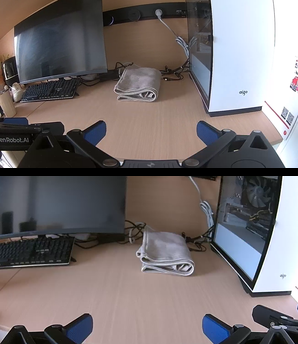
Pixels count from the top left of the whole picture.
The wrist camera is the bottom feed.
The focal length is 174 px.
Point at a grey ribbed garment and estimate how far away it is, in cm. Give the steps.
Pixel: (166, 253)
Endpoints: (139, 247), (193, 261)
Size in pixels = sqrt((193 - 139)**2 + (261 - 247)**2) = 56 px
Physical size ~ 16.2 cm
Depth = focal length * physical size / size in pixels = 174 * 16.2 / 56 = 50.3 cm
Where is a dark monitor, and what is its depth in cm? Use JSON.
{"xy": [50, 191], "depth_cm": 45.9}
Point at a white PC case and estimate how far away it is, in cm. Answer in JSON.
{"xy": [268, 218], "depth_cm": 32.9}
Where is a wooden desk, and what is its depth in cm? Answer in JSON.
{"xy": [123, 301], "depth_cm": 39.4}
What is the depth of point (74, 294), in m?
0.401
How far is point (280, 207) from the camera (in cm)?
28.4
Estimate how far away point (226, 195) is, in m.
0.541
